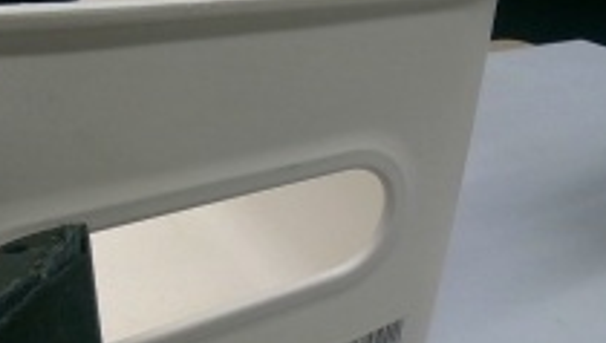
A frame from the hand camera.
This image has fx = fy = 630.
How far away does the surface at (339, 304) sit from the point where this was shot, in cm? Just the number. 15.4
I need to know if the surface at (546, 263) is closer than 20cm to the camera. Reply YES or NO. NO
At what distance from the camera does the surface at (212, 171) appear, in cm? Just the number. 11.8
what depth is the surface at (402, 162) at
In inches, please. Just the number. 5.8
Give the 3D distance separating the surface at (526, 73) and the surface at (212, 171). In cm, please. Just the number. 53.2
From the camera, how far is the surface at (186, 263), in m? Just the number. 0.293
